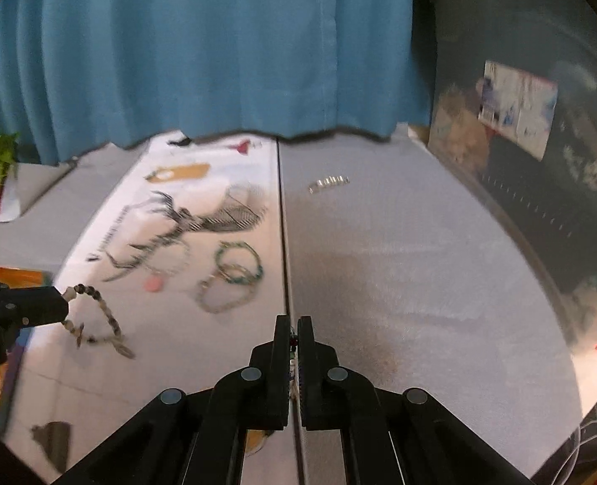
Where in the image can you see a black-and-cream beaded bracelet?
(95, 320)

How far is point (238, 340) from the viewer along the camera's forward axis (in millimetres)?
201

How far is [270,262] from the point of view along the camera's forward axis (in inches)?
10.55

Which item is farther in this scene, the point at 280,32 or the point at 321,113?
the point at 321,113

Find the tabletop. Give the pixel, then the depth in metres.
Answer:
(415, 264), 0.268 metres

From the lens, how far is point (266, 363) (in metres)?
0.087

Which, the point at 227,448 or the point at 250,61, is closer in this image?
the point at 227,448

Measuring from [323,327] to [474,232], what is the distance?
26.3 centimetres

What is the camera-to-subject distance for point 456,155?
1.419 feet

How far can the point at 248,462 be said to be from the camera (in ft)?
0.414

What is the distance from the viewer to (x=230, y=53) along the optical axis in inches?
15.07

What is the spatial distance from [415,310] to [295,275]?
12.3 cm

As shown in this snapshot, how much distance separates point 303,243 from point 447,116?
0.439 meters

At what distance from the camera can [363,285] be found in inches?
9.73

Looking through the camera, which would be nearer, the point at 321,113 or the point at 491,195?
the point at 491,195

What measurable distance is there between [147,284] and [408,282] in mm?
274

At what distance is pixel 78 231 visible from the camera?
0.989 ft

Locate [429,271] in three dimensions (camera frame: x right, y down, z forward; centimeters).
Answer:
(14.6, 3.1, 26.0)

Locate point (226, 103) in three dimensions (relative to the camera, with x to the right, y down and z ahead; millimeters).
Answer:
(-142, -281, 452)
